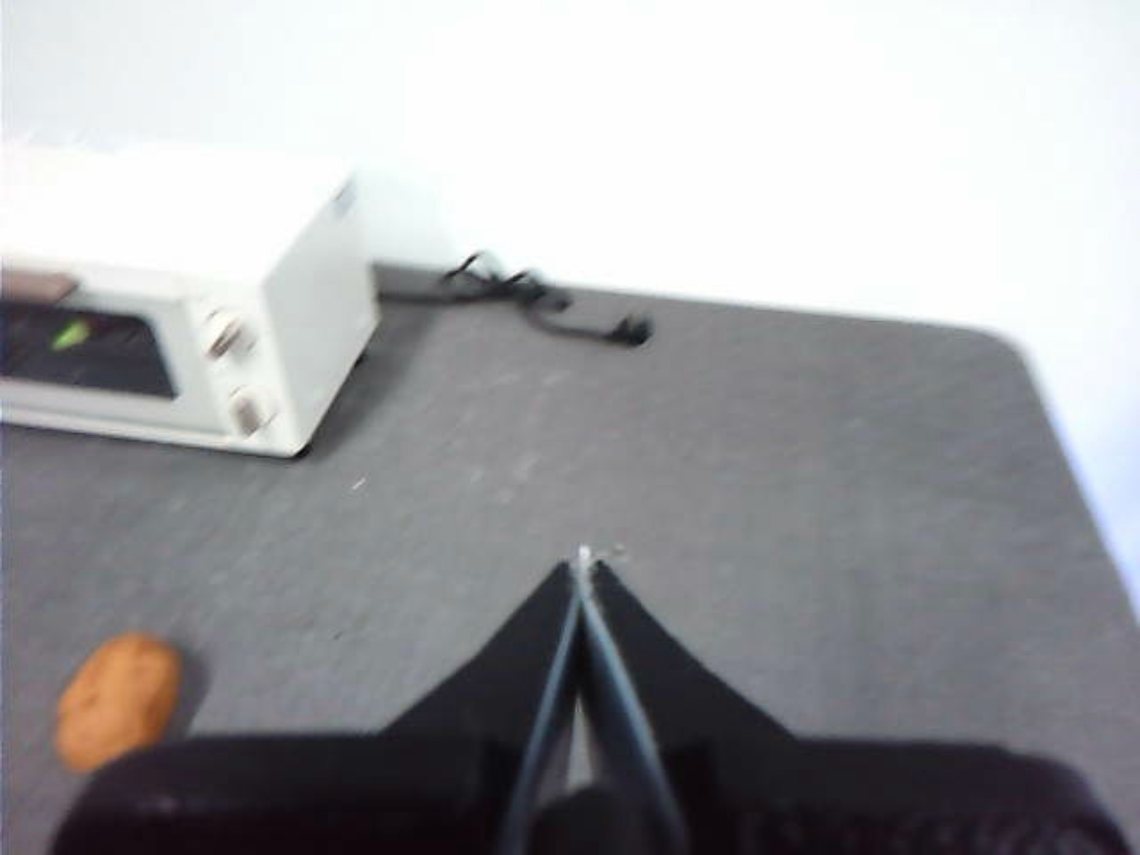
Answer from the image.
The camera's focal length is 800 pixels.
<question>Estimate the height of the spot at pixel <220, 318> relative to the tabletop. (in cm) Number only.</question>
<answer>16.1</answer>
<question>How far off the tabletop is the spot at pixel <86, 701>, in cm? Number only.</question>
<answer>5.0</answer>
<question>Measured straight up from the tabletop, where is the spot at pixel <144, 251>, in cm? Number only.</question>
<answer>20.4</answer>
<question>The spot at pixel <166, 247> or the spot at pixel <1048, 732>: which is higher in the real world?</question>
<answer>spot at pixel <166, 247></answer>
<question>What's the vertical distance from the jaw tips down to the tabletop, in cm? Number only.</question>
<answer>40.5</answer>
